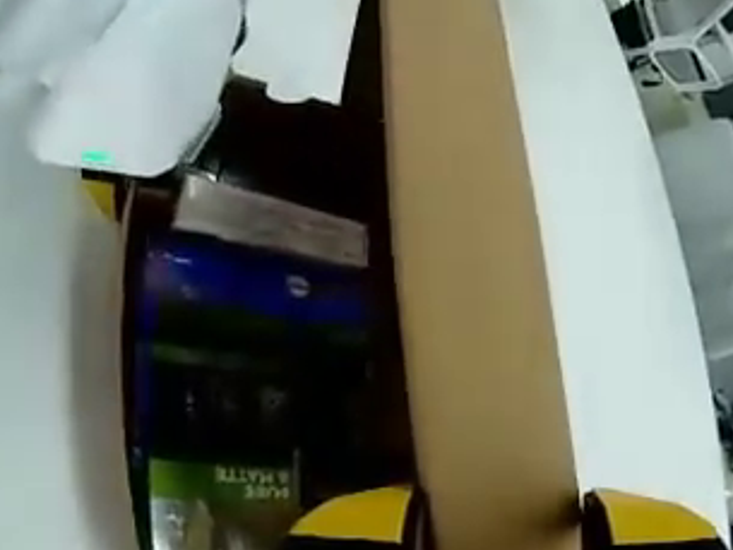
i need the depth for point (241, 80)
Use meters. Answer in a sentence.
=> From the lens, point (241, 80) is about 0.259 m away.
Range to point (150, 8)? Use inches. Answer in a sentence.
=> Seen from the camera, point (150, 8) lies at a depth of 4.8 in.
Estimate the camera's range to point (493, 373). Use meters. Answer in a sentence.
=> In this image, the depth of point (493, 373) is roughly 0.112 m.
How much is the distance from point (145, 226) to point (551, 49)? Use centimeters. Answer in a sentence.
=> A string stretched from point (145, 226) to point (551, 49) would measure 64.7 cm.
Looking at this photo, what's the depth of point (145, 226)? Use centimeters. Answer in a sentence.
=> Relative to the camera, point (145, 226) sits at a depth of 24.1 cm.
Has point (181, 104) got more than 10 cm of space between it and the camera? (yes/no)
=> Yes
